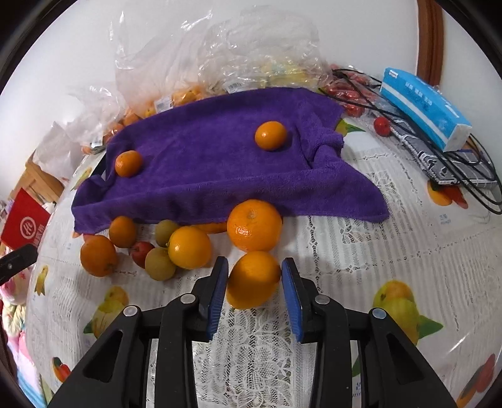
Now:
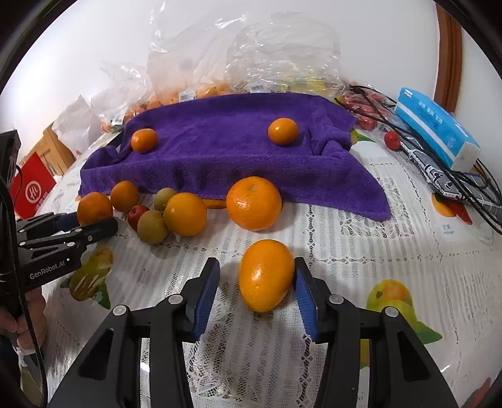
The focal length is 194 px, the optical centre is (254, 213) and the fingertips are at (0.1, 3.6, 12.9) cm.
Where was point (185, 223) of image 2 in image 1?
[191, 257]
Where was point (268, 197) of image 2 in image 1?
[268, 222]
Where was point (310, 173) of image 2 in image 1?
[306, 188]
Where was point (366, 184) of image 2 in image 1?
[363, 189]
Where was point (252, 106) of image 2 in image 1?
[232, 107]
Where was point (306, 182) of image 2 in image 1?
[303, 195]
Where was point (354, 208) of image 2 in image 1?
[353, 213]
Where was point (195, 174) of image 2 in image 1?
[191, 202]
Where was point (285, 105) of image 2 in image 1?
[266, 102]
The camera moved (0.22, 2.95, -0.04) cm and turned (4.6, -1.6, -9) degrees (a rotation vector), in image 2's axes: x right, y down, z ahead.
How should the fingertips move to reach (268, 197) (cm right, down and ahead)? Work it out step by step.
Match in image 1: (268, 222)
Lens distortion: small
Corrected for the turn = (268, 222) rotated by (-4.6, 1.6, 9) degrees = (271, 240)
Shift in y = 240 - 197 = 43 px
Pixels from centre = 240 - 213 = 27 px
Depth = (focal length * move down - pixels from centre * move ahead) / shift = (194 * 2.95 - 27 * (-0.04)) / 43 = (572.3 - (-1.08)) / 43 = 573.38 / 43 = 13.3 cm
Right of the camera = (x - centre x) * depth / focal length = (268 - 254) * 13.3 / 194 = 1.0 cm
Down from the camera = (y - centre y) * depth / focal length = (197 - 213) * 13.3 / 194 = -1.1 cm
From the fingertips = (right, down, depth) - fingertips = (1.0, -1.1, 13.3) - (0.1, 3.6, 12.9) = (0.9, -4.7, 0.4) cm
If I closed now, would that point be between the fingertips? no
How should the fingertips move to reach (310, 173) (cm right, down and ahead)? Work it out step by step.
Match in image 1: (306, 188)
Lens distortion: small
Corrected for the turn = (306, 188) rotated by (-4.6, 1.6, 9) degrees = (314, 212)
Shift in y = 212 - 173 = 39 px
Pixels from centre = 212 - 213 = -1 px
Depth = (focal length * move down - pixels from centre * move ahead) / shift = (194 * 2.95 - (-1) * (-0.04)) / 39 = (572.3 - 0.04) / 39 = 572.26 / 39 = 14.7 cm
Right of the camera ≈ 4.4 cm
Down from the camera ≈ -3.2 cm
From the fingertips = (right, down, depth) - fingertips = (4.4, -3.2, 14.7) - (0.1, 3.6, 12.9) = (4.3, -6.8, 1.8) cm
If I closed now, would that point be between the fingertips? no
